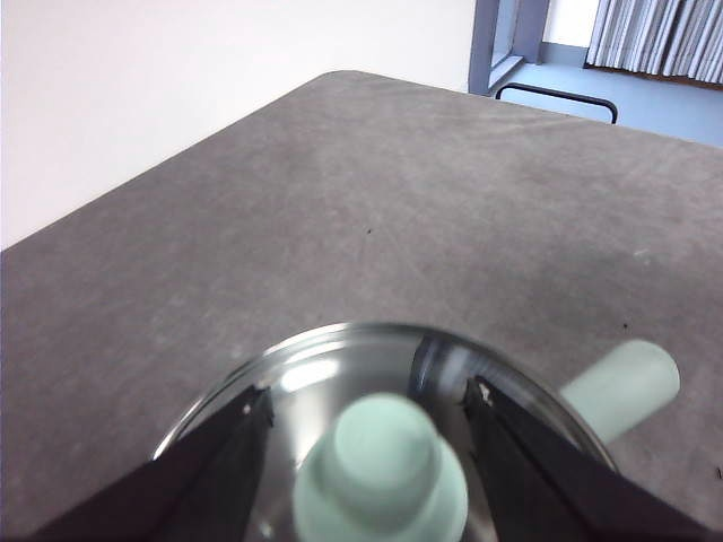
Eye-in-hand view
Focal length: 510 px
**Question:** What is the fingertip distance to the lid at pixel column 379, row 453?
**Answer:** 2.1 cm.

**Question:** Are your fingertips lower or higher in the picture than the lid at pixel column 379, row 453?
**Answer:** Higher.

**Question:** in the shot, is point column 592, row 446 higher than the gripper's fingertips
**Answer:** No.

